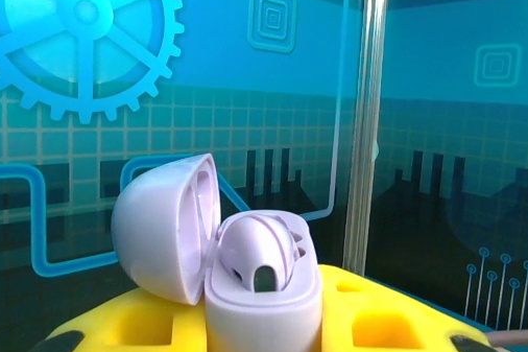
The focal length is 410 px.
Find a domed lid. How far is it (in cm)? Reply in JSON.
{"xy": [166, 216], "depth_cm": 6.5}
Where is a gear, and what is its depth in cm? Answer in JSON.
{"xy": [85, 15], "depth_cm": 52.9}
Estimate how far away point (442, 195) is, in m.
0.807
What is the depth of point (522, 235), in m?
0.702
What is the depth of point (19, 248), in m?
0.503
